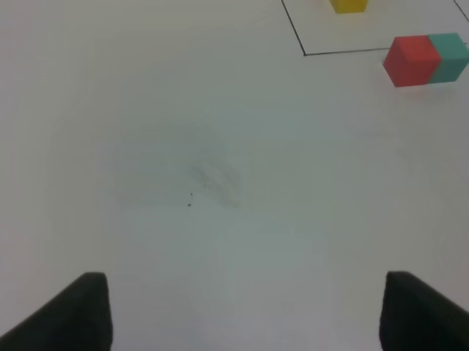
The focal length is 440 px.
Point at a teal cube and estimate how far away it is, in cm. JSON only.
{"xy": [453, 51], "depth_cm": 48.6}
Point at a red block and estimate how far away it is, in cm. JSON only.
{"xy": [412, 60], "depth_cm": 47.7}
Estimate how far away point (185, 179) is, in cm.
40.9
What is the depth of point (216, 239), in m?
0.38
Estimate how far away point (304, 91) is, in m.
0.49
